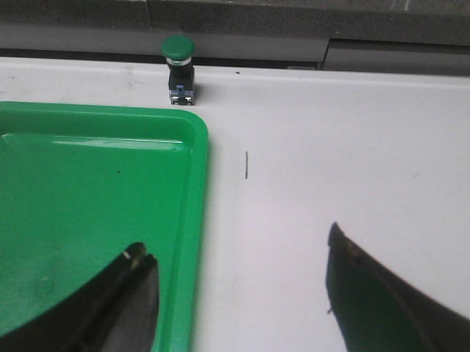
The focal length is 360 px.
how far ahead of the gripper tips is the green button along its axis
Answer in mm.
320 mm
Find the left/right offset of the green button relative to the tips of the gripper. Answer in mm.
left by 66 mm
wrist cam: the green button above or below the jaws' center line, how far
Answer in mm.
up by 55 mm
